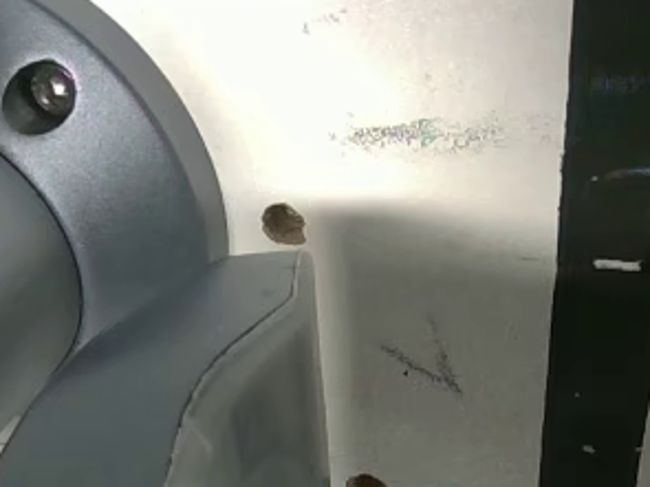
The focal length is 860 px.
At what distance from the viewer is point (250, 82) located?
0.16 meters

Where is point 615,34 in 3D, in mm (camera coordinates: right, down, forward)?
(45, -32, 138)

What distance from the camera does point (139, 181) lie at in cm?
15.8

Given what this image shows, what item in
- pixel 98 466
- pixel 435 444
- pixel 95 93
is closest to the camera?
pixel 98 466

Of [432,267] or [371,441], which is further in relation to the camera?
[371,441]

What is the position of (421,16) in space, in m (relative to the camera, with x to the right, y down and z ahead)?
(0.016, -0.036, 0.145)

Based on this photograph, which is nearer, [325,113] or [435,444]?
[325,113]

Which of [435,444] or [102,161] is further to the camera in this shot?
[435,444]

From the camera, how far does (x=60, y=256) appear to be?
156mm

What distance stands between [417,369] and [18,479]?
4.32 inches

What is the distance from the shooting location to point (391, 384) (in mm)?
183

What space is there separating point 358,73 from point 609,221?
0.05 metres

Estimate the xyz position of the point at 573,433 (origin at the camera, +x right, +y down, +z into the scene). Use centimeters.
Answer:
(5.2, 3.9, 17.7)

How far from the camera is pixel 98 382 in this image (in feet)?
0.31

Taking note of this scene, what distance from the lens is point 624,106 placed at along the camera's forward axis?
0.14m

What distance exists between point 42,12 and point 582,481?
5.56 inches

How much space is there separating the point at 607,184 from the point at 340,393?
7.3 centimetres

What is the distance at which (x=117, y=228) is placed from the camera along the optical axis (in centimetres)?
15.9

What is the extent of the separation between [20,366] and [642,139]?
0.11 m

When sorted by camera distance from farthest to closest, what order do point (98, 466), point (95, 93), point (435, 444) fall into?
point (435, 444) → point (95, 93) → point (98, 466)

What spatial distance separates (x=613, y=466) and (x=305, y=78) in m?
0.10

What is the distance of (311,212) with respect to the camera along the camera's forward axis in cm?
16.8

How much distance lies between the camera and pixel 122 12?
6.21 inches
